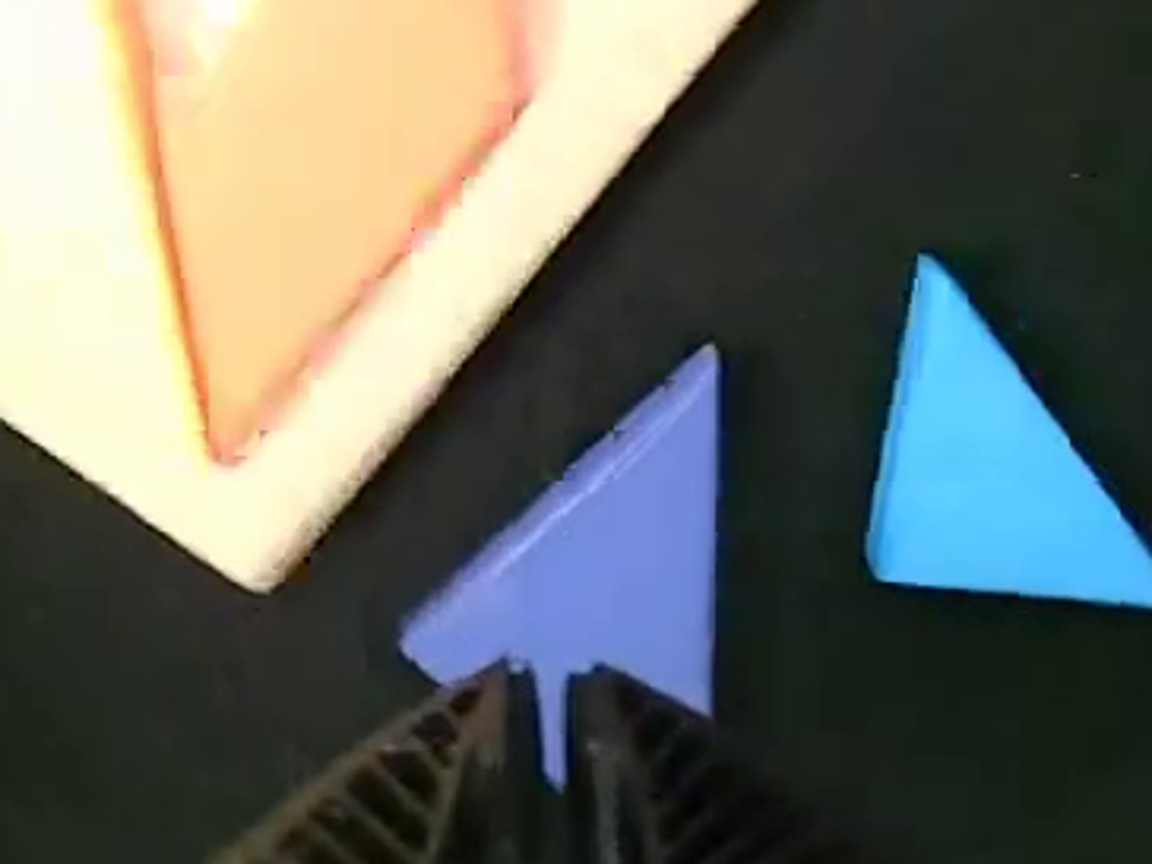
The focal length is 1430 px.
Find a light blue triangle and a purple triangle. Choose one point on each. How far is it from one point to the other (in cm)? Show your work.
Light blue triangle: pixel (998, 479), depth ≈ 15.1 cm
Purple triangle: pixel (606, 549), depth ≈ 15.5 cm
Difference in the image plane ≈ 4.2 cm
Depth difference = 15.5 − 15.1 = 0.4 cm
Total distance = √(difference in the image plane² + depth difference²) = √(4.2² + 0.4²) = 4.2 cm
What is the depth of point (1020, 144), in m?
0.146
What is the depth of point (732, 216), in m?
0.149
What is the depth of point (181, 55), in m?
0.141
